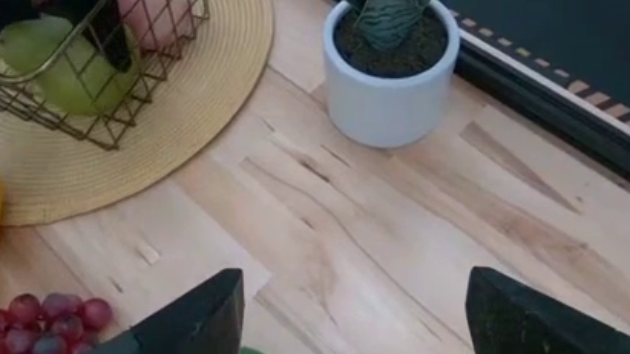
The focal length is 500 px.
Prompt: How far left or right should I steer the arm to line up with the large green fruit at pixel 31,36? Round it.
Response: Left: 21 centimeters.

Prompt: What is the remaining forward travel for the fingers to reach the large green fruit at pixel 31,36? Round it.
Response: ~27 centimeters.

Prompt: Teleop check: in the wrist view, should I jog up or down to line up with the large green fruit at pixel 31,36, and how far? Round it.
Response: Up: 5 centimeters.

